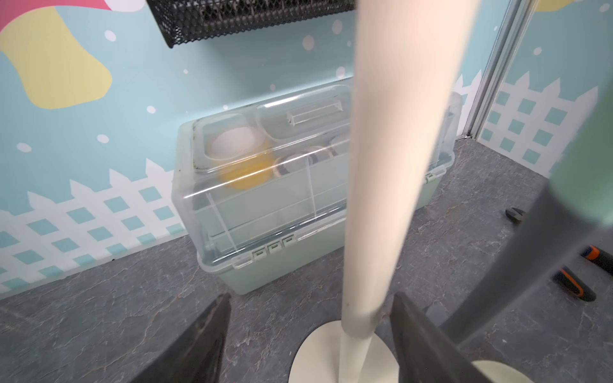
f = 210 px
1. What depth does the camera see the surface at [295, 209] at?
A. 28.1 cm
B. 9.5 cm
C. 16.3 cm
A. 28.1 cm
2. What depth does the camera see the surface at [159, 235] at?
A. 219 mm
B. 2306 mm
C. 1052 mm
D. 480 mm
D. 480 mm
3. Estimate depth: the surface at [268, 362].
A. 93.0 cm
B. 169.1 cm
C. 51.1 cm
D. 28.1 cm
D. 28.1 cm
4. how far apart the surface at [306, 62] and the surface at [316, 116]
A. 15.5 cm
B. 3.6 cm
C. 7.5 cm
A. 15.5 cm
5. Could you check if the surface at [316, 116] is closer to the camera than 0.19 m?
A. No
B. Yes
A. No
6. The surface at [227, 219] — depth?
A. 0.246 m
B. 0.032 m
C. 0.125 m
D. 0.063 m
A. 0.246 m
